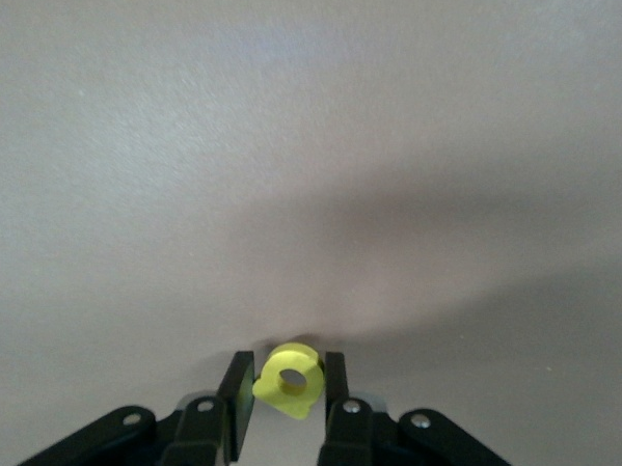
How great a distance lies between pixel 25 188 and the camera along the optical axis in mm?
168

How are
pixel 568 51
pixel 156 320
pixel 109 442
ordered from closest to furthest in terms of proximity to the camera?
pixel 109 442 → pixel 568 51 → pixel 156 320

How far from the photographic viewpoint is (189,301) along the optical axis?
0.562 ft

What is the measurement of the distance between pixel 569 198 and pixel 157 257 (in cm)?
16.7

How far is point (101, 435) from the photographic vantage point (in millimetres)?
105

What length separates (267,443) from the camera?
7.11 inches

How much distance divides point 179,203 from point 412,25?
11.4 centimetres

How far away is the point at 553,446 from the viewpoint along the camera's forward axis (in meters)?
0.171

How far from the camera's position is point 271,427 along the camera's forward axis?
0.587ft

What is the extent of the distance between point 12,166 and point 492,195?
7.68 inches

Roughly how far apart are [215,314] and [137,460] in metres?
0.072

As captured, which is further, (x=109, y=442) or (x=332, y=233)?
(x=332, y=233)

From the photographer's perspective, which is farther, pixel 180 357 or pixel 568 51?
pixel 180 357

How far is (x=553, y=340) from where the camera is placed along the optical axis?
164mm

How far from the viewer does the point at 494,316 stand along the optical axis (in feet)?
0.537

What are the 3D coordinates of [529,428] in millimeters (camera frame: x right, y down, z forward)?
(94, 84, 171)

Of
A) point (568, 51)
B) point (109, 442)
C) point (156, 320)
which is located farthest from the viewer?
point (156, 320)

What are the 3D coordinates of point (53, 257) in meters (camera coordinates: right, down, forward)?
(-0.110, 0.011, 0.172)

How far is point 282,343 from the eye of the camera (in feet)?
0.564

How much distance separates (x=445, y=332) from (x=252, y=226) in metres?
0.091

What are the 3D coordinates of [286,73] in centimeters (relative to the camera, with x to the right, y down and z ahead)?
(-1.0, -6.1, 15.3)

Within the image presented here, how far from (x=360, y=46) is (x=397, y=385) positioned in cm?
13.9

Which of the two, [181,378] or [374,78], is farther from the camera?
[181,378]
